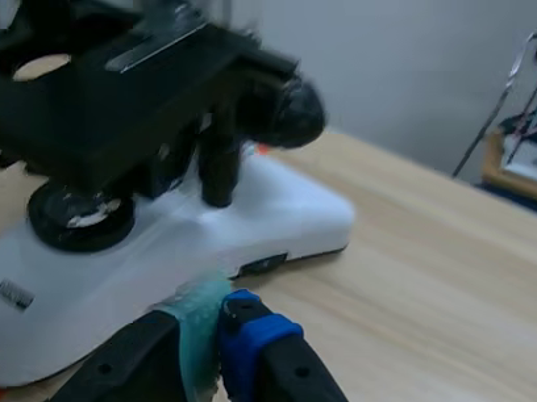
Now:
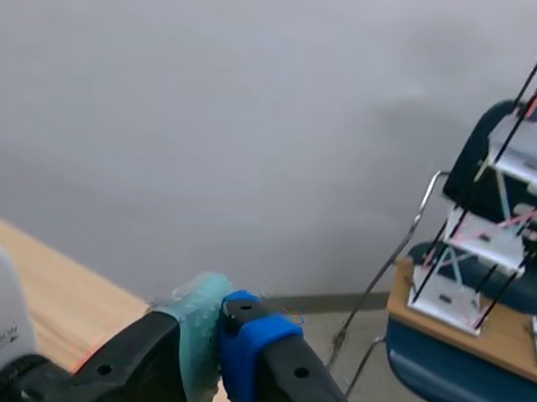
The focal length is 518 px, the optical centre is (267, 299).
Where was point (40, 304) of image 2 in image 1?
hidden
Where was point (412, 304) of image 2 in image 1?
[506, 166]
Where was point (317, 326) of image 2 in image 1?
hidden
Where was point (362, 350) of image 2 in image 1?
hidden
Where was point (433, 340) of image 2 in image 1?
[528, 201]
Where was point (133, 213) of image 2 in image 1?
hidden
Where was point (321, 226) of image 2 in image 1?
[406, 113]
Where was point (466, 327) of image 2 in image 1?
out of view
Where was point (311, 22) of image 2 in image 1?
out of view
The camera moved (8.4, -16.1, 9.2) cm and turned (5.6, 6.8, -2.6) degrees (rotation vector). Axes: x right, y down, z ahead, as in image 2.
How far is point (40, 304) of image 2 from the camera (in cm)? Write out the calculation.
Match in image 1: hidden, so can't triangulate
Estimated depth ≈ 47.5 cm
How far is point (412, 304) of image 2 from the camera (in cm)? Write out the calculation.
Match in image 1: (506, 166)
Lens distortion: small
With the camera's turn undone = (506, 166) rotated by (-5.6, -6.8, 2.6) degrees = (436, 232)
Disparity in y = 232 − 304 = -72 px
Pixels from centre = 232 − 299 = -67 px
Depth = (focal length × move down − pixels from centre × move ahead) ÷ disparity = (518 × (-16.1) − (-67) × 9.2) ÷ (-72) = (-8339.8 − (-616.4)) ÷ (-72) = -7723.4 ÷ (-72) = 107.3 cm
